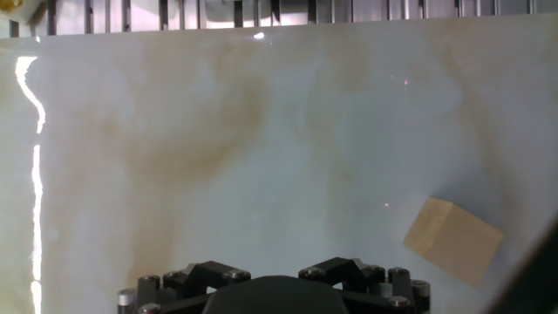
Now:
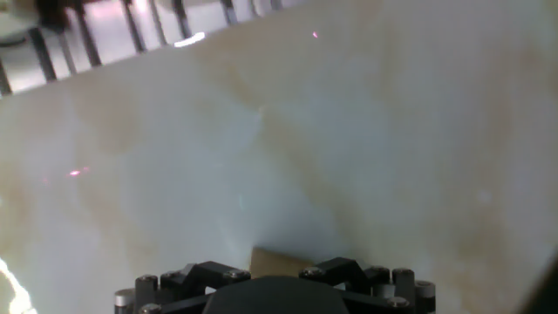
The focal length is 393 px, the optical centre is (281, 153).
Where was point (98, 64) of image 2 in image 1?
out of view
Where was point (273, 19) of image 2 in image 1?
out of view
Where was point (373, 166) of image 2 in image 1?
[503, 79]
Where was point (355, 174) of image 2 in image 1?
[488, 84]
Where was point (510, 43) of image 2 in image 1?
out of view
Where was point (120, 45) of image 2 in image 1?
out of view
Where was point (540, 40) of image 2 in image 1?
out of view
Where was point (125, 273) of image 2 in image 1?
[294, 153]
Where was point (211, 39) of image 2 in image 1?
out of view
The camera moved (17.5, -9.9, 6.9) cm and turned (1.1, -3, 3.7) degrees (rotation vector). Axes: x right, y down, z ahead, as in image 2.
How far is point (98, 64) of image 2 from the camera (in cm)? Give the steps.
In image 1: out of view, so can't triangulate
Estimated depth ≈ 33.1 cm
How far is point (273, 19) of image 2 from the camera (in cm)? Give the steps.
In image 1: out of view, so can't triangulate
Estimated depth ≈ 33.0 cm
